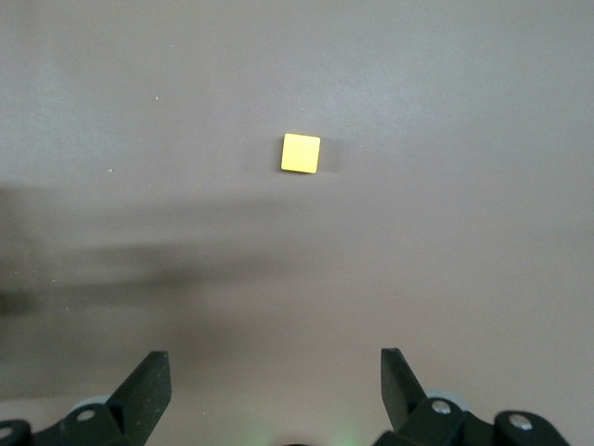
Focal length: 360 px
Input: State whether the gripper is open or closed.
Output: Open
Input: How far into the scene is the spot at pixel (361,271), counting from the camera, in m? Number only.
Output: 0.594
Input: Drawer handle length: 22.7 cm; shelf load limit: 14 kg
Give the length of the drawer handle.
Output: 22.7 cm
Input: What's the depth of the spot at pixel (529,185) in this frame, in m? Number only.
Output: 0.559
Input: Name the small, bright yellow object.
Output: A cube or block
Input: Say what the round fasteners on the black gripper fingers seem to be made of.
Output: Metal
Input: If you stretched a string from the small yellow cube at (301,153) straight to the spot at pixel (529,185), how long would it be, in m? Number only.
Output: 0.363
